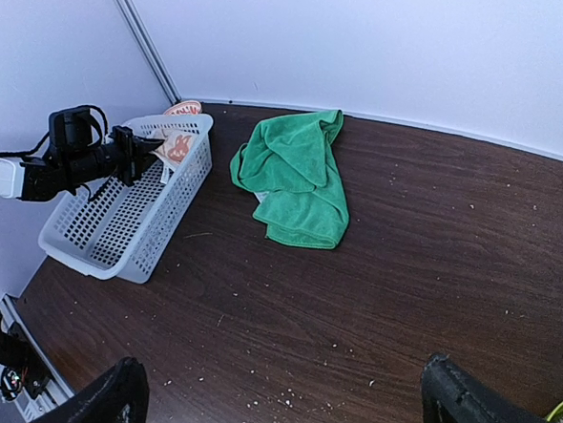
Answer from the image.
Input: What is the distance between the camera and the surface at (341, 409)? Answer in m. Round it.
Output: Roughly 0.32 metres from the viewpoint.
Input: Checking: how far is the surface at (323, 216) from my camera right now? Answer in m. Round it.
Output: Estimated at 0.49 metres.
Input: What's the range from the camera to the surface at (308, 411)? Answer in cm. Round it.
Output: Looks like 33 centimetres.
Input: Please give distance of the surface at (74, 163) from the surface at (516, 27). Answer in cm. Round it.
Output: I'd say 72 centimetres.
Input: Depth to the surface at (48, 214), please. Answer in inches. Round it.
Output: I'd say 25 inches.
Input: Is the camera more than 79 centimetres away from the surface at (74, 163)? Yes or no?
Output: No
